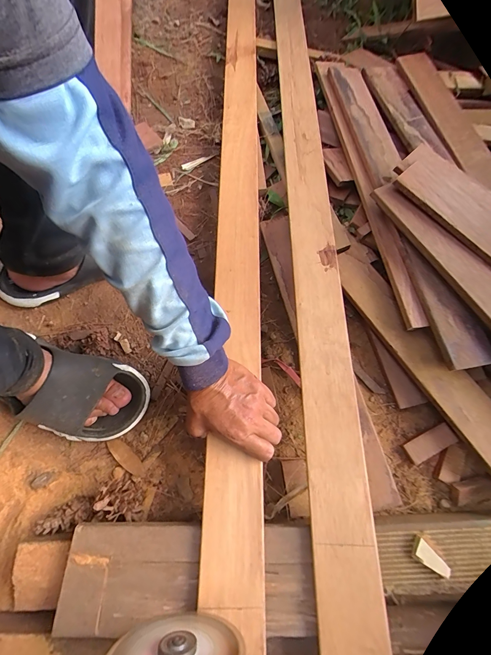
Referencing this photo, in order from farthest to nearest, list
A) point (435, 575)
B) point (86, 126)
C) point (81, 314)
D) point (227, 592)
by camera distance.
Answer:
point (81, 314)
point (435, 575)
point (227, 592)
point (86, 126)

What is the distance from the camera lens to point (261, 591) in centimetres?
28.9

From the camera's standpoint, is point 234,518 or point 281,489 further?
point 281,489

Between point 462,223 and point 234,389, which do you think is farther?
point 462,223

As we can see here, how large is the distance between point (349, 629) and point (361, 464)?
14.5cm

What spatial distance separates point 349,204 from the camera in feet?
1.686

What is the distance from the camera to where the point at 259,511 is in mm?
316

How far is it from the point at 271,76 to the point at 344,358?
644 mm

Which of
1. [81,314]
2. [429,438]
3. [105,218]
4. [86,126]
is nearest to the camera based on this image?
[86,126]

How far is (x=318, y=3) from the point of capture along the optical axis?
80.5cm

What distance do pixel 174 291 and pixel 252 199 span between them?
0.291 meters

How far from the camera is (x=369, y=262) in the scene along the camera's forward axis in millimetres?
476

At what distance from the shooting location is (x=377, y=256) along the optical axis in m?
0.468

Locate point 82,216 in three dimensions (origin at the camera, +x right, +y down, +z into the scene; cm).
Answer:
(-12.0, -8.2, 21.6)

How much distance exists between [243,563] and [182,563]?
2.52 inches

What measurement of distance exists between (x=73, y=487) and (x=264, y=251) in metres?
0.437

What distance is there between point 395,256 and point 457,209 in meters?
0.097

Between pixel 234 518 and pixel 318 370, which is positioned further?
pixel 318 370

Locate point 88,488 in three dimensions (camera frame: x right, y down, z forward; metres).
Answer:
(-0.206, 0.211, 0.384)

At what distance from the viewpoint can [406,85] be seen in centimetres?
60.3

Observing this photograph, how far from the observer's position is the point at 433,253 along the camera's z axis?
40.8 centimetres

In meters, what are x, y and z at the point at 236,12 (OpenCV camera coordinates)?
(-0.021, -0.738, 0.686)

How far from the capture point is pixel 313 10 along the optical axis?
2.634 feet
